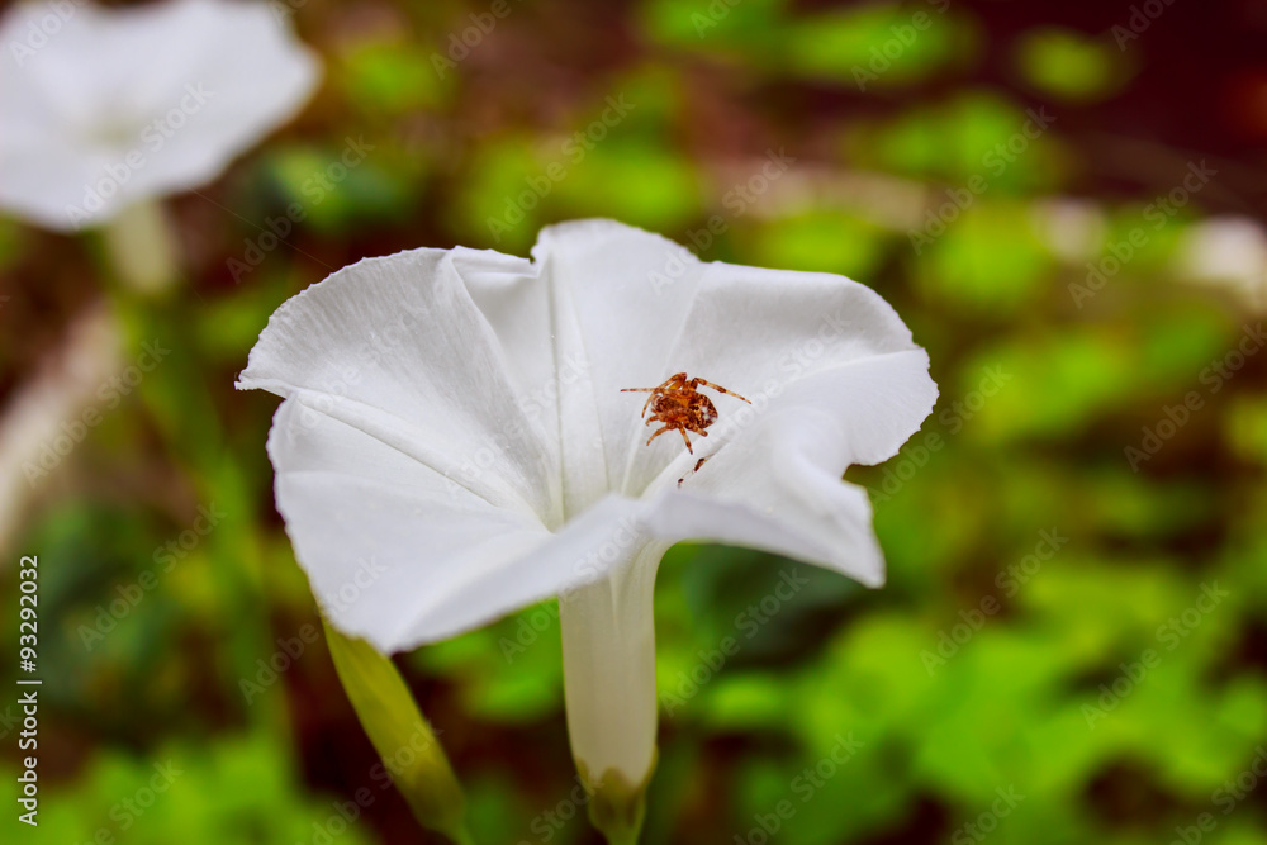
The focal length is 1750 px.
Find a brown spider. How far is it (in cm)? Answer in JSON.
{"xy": [681, 407], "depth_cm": 16.0}
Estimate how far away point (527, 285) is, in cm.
17.0
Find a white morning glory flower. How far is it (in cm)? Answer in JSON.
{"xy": [553, 449], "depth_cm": 16.6}
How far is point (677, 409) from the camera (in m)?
0.161
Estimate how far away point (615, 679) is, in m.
0.160
